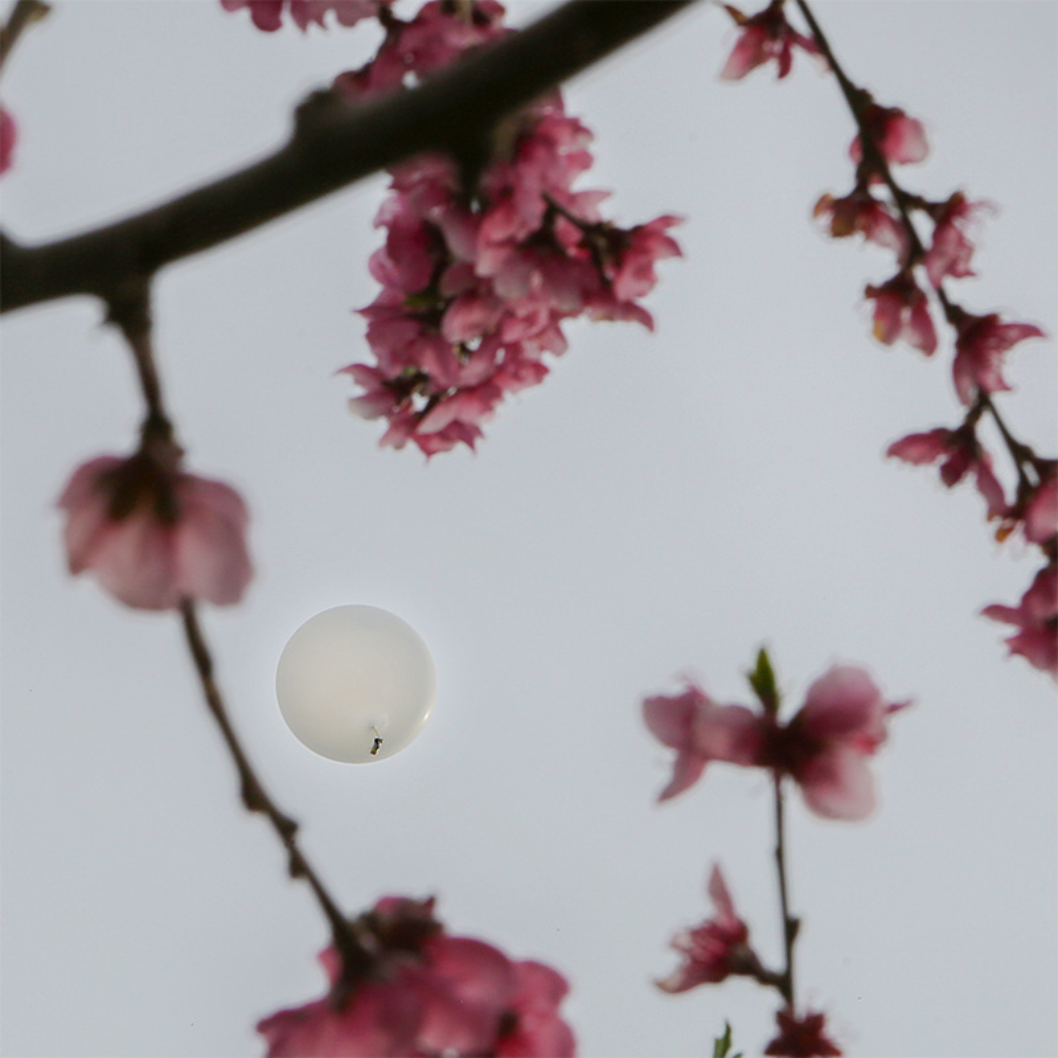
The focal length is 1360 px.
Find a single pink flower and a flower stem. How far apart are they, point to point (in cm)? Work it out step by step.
Single pink flower: pixel (156, 530), depth ~ 21.9 cm
Flower stem: pixel (267, 803), depth ~ 19.5 cm
Gap across the image ~ 4.5 cm
Depth gap = 21.9 - 19.5 = 2.4 cm
Distance = sqrt(gap across the image**2 + depth gap**2) = sqrt(4.5**2 + 2.4**2) = 5.1 cm
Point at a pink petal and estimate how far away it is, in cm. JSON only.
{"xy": [837, 784], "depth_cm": 26.3}
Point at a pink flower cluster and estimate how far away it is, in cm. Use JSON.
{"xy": [780, 745], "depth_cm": 27.0}
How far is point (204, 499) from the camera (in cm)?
21.9
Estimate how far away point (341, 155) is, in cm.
19.7
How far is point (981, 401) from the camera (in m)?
0.344
